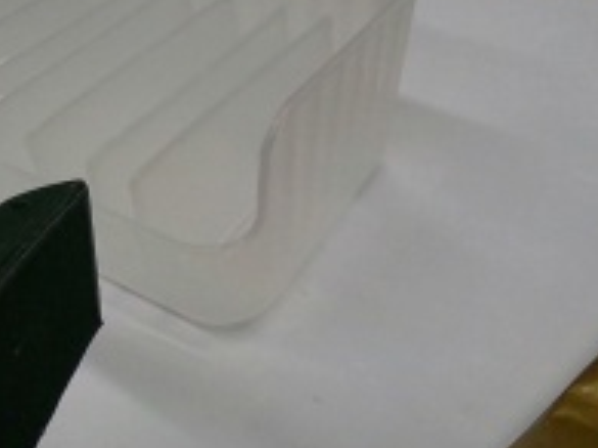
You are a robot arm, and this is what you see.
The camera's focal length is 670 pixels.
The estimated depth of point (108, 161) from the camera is 9.3 inches.
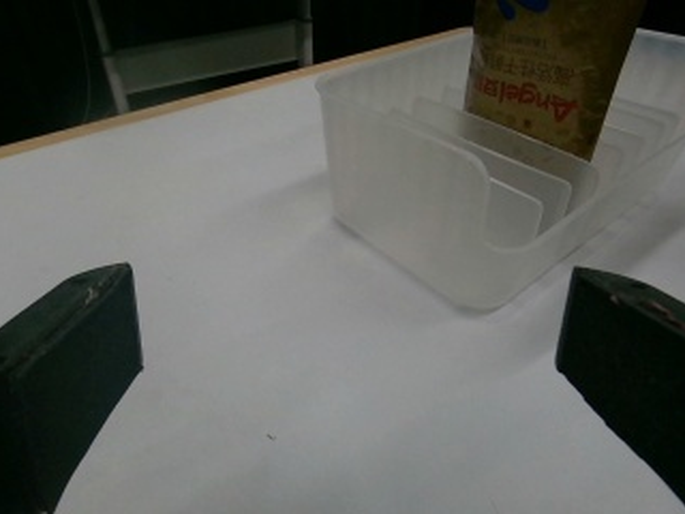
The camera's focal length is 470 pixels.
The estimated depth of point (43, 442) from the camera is 2.3 inches.
